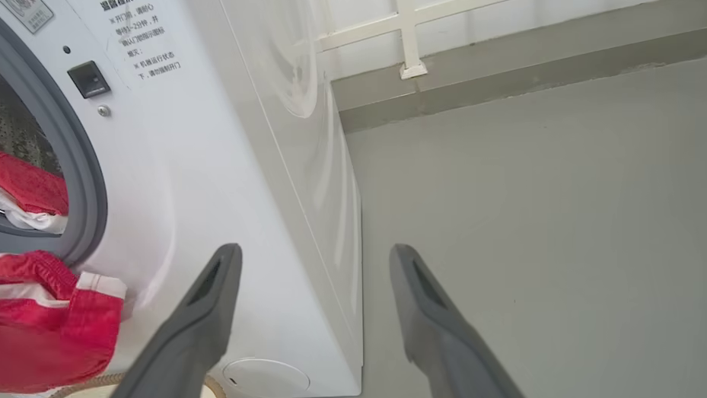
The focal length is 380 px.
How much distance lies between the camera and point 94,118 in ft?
0.827

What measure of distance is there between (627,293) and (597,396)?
159 mm

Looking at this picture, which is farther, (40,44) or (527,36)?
(527,36)

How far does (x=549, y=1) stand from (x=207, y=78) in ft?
4.001

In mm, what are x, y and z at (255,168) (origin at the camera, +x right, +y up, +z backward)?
(-69, 21, -257)

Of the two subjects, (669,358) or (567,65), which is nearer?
(669,358)

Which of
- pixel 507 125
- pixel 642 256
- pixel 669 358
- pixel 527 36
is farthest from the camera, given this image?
pixel 527 36

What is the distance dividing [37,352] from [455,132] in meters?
0.923

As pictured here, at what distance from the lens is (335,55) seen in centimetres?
122.8

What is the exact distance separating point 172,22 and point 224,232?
15.4 centimetres

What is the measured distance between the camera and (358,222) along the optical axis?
0.726 m

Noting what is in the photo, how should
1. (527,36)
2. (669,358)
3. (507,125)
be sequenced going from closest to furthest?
1. (669,358)
2. (507,125)
3. (527,36)

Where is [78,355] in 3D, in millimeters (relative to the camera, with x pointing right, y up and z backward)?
(-254, -144, -304)

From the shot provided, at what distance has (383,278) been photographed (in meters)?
0.646

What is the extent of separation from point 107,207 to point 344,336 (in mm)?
282

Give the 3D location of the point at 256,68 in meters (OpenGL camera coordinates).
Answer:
(-0.075, 0.101, -0.287)

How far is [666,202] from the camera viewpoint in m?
0.634

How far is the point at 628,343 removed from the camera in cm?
47.2

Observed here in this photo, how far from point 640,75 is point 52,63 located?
1.159 meters

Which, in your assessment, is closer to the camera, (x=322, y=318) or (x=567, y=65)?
(x=322, y=318)

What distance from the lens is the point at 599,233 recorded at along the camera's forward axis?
61.8 cm

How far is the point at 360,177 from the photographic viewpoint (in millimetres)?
923

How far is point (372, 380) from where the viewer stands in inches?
19.70
